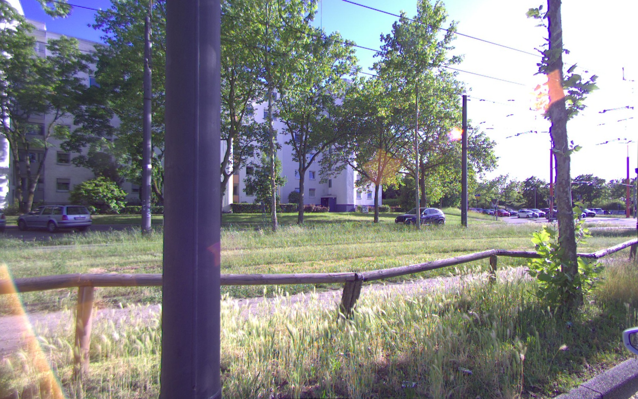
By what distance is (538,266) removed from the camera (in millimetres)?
4620

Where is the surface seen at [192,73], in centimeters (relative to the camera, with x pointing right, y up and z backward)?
(-72, 69, -182)

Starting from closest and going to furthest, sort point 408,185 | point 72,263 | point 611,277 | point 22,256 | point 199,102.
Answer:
point 199,102 < point 611,277 < point 72,263 < point 22,256 < point 408,185

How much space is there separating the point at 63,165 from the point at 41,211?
2126 cm

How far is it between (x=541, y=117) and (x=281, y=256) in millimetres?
6030

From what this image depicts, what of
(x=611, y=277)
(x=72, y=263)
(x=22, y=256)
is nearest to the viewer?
(x=611, y=277)

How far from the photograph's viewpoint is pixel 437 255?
8.87 metres

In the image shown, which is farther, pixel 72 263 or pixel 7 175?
pixel 7 175

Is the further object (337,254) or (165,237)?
(165,237)

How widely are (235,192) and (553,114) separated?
1757 inches

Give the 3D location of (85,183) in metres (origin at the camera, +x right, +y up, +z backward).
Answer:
(-23.25, 1.72, -32.30)

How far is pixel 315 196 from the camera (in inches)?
2105

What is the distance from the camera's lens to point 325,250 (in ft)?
30.9

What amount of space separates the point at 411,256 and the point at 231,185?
40890 mm

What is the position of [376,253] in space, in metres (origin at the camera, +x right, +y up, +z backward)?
(1.60, -1.43, -9.48)

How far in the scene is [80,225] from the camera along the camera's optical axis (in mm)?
18717

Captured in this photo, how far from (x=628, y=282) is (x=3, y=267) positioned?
1091cm

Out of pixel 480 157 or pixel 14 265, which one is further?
pixel 480 157

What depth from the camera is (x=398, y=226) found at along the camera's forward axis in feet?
60.4

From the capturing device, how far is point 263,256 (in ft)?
27.3

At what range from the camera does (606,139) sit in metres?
18.8

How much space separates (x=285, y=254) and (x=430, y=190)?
38.4m

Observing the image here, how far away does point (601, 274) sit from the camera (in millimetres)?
4898
